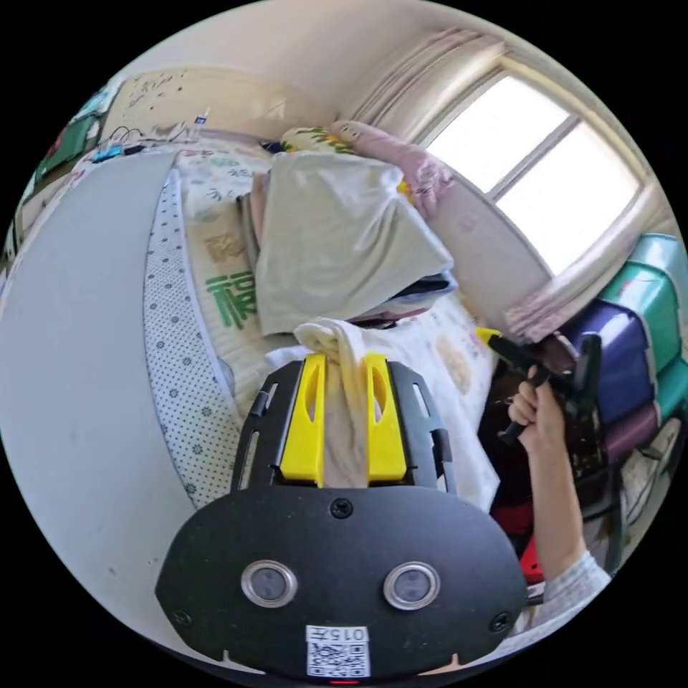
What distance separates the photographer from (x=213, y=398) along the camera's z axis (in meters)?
0.174

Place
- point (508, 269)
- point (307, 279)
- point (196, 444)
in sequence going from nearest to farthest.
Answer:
point (196, 444), point (307, 279), point (508, 269)

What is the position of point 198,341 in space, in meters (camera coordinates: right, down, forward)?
(-0.173, -0.010, 0.196)

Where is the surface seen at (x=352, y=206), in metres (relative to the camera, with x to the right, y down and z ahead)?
(0.008, -0.214, 0.255)

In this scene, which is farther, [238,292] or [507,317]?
[507,317]

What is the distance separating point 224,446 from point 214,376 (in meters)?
0.075

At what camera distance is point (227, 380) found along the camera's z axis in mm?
198

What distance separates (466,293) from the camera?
3.710ft

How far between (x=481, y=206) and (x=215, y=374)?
1.581m

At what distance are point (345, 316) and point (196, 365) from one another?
184 millimetres

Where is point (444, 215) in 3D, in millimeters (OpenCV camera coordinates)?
(642, -882, 1047)

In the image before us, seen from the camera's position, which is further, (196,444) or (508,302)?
(508,302)

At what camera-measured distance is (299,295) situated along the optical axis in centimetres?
24.4

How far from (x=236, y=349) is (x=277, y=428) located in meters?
0.193

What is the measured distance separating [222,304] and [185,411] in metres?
0.157

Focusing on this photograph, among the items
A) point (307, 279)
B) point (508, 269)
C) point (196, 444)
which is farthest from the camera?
point (508, 269)

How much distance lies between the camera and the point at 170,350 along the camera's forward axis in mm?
168

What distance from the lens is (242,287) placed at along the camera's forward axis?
27.8 cm

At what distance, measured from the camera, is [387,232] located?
24.7 centimetres

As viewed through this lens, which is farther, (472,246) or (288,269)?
(472,246)

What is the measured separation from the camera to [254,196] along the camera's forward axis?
0.310m

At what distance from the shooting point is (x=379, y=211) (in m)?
0.252

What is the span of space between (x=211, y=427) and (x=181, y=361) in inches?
3.19
